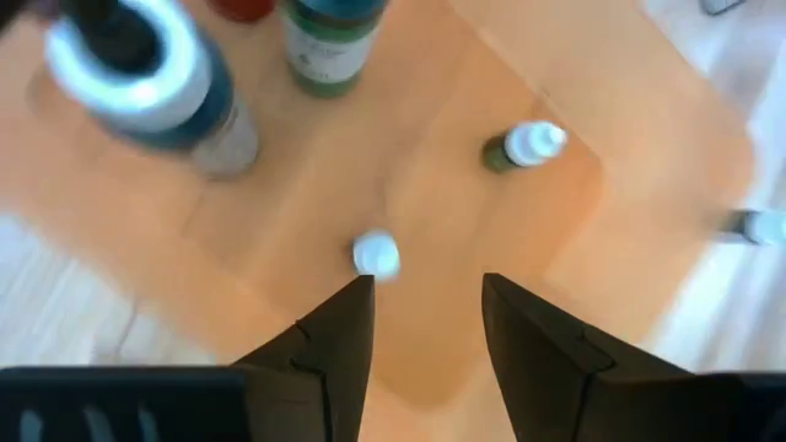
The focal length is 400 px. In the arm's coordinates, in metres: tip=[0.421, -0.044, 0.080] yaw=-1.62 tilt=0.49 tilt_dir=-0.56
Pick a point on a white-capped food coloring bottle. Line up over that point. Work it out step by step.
White-capped food coloring bottle: at (377, 257)
Where the gripper would land: (370, 277)
Gap right in the picture ≈ -0.002 m
Gap up in the picture ≈ 0.010 m
Picture right, in the arm's axes = (cos(yaw), sin(yaw)) = (cos(-1.62), sin(-1.62)) = (-0.049, -0.999)
Picture up, in the arm's axes = (-sin(yaw), cos(yaw)) = (0.999, -0.049)
Move = gap right * picture right + gap up * picture up = -0.002 * (-0.049, -0.999) + 0.010 * (0.999, -0.049) = (0.010, 0.002) m
New position = tip + move = (0.421, -0.044) + (0.010, 0.002) = (0.431, -0.042) m
Distance to move = sqrt(0.010^2 + 0.002^2) = 0.010 m
Already lined up (within 0.02 m)? 0.010 < 0.02, so yes
